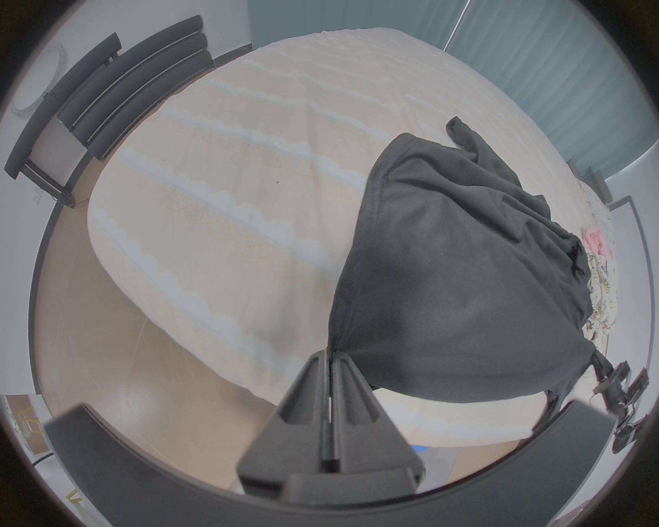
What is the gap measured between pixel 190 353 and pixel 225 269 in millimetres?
77

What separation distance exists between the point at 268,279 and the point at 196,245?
0.065 m

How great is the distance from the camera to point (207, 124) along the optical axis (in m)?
0.144

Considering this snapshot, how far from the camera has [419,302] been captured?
4.82 inches

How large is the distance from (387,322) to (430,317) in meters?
0.036

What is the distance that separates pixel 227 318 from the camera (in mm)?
110

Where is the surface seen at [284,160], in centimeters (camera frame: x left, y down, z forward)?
(3.9, -9.0, 14.1)

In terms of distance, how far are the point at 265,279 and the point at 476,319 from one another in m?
0.177

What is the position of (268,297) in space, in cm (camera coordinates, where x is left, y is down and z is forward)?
(4.0, 2.4, 11.6)

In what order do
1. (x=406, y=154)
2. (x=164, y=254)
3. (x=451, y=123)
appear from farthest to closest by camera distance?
(x=451, y=123)
(x=406, y=154)
(x=164, y=254)

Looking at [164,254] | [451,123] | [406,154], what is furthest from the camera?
[451,123]

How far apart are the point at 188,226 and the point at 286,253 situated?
0.280 ft

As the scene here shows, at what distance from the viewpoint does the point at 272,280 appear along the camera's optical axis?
0.388 ft

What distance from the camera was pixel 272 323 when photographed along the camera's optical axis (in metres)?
0.113

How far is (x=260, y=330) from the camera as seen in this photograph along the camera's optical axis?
0.111 meters

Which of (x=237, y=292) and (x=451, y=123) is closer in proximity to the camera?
(x=237, y=292)

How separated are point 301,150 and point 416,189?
10.8 centimetres

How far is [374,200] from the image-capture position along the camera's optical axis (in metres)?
0.133

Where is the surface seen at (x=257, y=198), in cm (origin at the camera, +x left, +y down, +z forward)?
(5.6, -5.1, 13.0)

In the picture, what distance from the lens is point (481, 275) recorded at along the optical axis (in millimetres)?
130

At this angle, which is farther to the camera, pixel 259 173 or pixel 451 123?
pixel 451 123

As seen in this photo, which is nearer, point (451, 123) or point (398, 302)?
point (398, 302)

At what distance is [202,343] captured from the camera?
0.108 m
